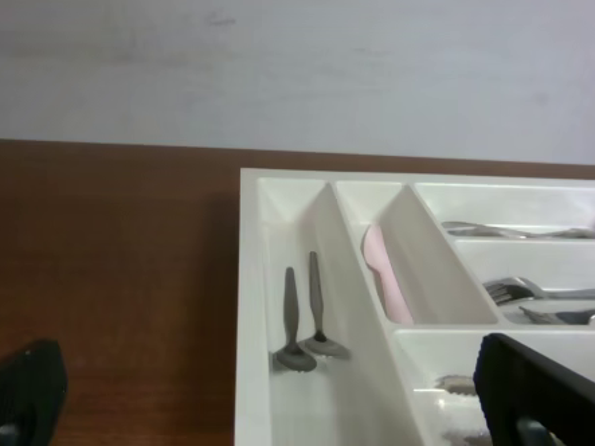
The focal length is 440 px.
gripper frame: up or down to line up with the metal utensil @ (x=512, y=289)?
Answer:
down
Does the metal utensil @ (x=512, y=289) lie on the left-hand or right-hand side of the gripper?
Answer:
right
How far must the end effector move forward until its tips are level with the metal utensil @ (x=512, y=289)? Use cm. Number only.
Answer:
22.8
